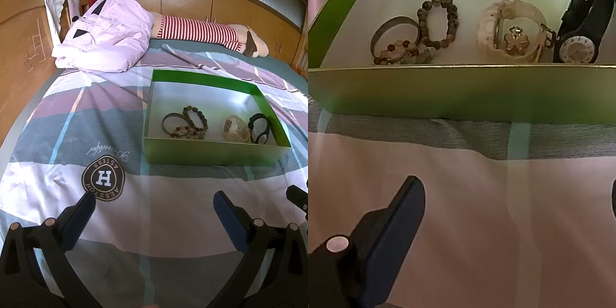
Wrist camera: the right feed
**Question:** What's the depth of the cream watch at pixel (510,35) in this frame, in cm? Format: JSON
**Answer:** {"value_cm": 23.8}

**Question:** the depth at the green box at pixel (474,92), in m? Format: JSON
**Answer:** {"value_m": 0.211}

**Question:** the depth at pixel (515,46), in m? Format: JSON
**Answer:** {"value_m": 0.240}

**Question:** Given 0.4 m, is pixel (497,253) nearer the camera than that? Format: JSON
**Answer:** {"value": true}

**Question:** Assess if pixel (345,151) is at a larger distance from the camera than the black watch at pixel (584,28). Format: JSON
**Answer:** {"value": true}

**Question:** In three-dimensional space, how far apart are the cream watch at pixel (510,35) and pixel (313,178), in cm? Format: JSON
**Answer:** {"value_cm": 22.2}

